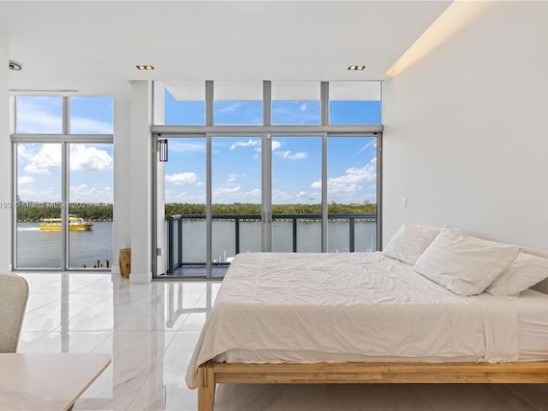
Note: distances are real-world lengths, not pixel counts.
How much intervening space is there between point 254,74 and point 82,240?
4365 mm

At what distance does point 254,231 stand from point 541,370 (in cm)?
398

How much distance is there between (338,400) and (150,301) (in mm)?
2805

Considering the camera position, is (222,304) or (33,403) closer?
(33,403)

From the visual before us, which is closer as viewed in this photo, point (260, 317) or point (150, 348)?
point (260, 317)

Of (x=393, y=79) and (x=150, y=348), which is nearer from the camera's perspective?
(x=150, y=348)

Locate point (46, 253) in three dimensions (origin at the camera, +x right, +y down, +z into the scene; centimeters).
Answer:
(-417, 88, 591)

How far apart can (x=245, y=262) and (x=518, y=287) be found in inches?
84.6

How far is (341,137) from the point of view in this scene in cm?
520

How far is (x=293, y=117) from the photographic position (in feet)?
17.0

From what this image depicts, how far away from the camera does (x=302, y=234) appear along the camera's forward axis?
5.26m

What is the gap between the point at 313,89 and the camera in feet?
16.9

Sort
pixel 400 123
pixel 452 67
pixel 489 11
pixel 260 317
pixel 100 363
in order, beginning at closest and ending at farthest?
1. pixel 100 363
2. pixel 260 317
3. pixel 489 11
4. pixel 452 67
5. pixel 400 123

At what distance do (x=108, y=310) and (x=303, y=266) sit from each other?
2.44 metres

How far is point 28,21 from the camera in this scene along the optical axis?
124 inches

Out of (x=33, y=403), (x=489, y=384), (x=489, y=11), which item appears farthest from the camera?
(x=489, y=11)

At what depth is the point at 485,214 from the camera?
2.75 metres

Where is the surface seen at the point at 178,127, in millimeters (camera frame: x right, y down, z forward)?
(-1516, -1229, 5076)

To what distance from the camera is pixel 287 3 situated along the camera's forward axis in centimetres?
282

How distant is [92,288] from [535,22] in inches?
224

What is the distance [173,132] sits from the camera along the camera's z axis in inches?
201

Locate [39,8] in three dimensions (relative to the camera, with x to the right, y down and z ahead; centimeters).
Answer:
(-213, -179, 293)

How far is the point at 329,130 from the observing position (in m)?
5.12
